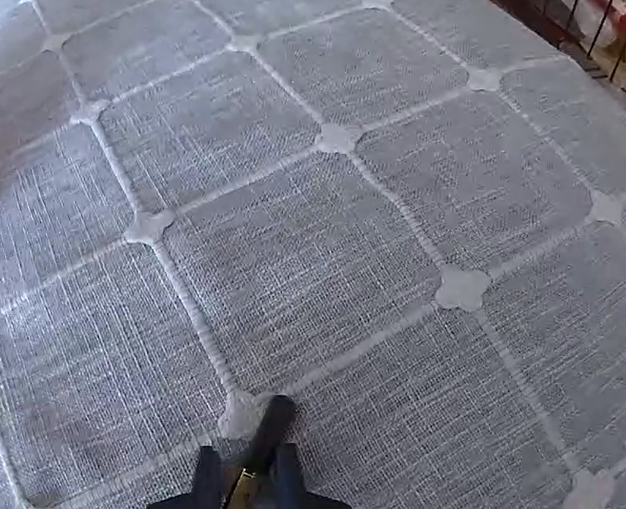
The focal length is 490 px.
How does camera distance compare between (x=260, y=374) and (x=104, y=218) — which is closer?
(x=260, y=374)

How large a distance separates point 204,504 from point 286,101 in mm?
141

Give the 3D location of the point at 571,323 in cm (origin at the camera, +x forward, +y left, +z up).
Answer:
(13.3, -8.0, -1.8)

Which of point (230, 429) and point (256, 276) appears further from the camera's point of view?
point (256, 276)

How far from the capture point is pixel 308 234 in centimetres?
14.8

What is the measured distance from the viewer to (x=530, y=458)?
0.373ft

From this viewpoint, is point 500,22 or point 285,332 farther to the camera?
point 500,22

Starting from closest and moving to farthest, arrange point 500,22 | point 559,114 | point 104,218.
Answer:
point 104,218 → point 559,114 → point 500,22

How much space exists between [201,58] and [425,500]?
18.2 cm

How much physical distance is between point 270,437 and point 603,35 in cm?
40.4

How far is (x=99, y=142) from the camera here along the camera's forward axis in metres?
0.17

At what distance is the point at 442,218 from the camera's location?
151 mm

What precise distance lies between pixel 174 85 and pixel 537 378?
0.547 feet

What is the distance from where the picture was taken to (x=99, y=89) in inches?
7.27

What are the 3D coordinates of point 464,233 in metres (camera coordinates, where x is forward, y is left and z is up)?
(0.148, -0.048, 0.008)

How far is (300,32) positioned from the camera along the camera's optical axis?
19.9 centimetres

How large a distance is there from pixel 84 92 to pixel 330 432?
6.59 inches

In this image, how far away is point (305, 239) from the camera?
0.483 feet

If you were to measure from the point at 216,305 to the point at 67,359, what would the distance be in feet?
0.16

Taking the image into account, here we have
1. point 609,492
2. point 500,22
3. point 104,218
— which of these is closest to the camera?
point 609,492

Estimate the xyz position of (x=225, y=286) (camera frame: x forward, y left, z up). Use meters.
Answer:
(0.140, 0.025, -0.009)

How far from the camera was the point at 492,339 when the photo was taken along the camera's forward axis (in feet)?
0.43

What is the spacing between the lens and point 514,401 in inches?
4.80
